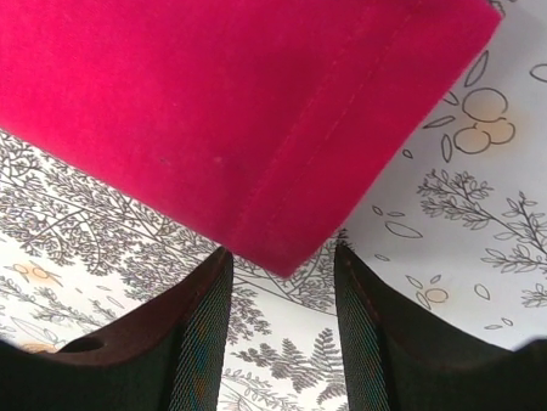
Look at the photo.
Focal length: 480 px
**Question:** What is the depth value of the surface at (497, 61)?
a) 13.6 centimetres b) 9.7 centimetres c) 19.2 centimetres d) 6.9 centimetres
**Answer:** b

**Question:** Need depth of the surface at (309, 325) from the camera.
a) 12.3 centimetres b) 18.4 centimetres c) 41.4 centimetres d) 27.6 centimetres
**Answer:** b

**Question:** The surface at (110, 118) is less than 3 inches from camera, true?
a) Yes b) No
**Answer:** b

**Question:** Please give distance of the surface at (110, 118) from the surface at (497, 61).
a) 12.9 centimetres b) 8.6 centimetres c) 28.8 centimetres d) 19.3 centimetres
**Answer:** b

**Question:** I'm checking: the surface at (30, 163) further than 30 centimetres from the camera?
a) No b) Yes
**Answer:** a

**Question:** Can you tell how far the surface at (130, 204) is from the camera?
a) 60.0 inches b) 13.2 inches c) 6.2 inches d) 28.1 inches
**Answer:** c

